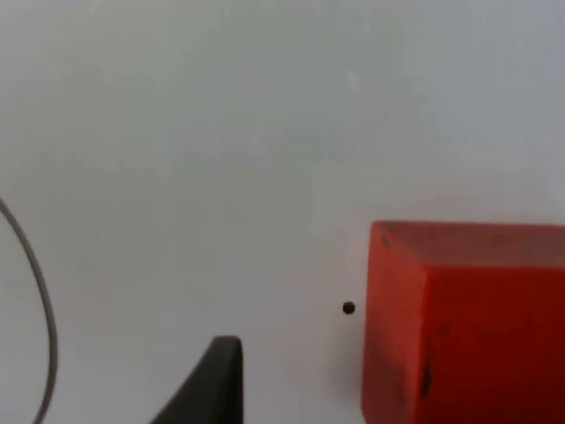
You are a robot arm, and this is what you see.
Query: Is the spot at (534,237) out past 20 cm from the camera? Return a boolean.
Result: False
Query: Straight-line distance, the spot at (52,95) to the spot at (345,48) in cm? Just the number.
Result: 7.1
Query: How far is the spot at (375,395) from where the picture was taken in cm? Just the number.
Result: 13.2
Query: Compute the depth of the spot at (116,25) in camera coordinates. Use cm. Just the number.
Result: 14.1
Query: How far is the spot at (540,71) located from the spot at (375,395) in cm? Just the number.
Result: 8.5
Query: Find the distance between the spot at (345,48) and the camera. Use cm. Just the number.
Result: 14.1
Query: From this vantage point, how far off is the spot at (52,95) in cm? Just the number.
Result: 14.2
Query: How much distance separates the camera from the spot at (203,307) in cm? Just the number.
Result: 14.6
